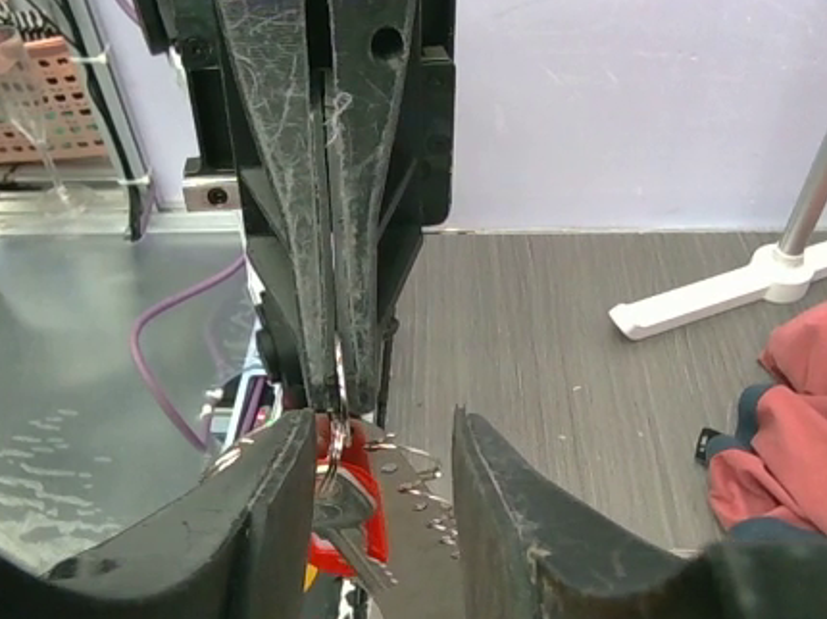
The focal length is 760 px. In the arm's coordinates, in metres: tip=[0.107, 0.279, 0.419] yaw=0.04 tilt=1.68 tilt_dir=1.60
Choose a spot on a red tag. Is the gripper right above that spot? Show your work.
Red tag: pixel (379, 543)
Spot straight below the gripper: (390, 550)
Offset right in the image ≈ -0.002 m
Offset up in the image ≈ 0.002 m
Image right, in the arm's axes = (cos(yaw), sin(yaw)) = (cos(0.04), sin(0.04)) = (0.999, 0.040)
Image up, in the arm's axes = (-sin(yaw), cos(yaw)) = (-0.040, 0.999)
Move = offset right × image right + offset up × image up = -0.002 × (0.999, 0.040) + 0.002 × (-0.040, 0.999) = (-0.002, 0.002) m
New position = tip + move = (0.107, 0.279) + (-0.002, 0.002) = (0.105, 0.281) m
Length of the move = √((-0.002)² + 0.002²) = 0.003 m
Lined up (within 0.02 m)? 0.003 < 0.02, so yes
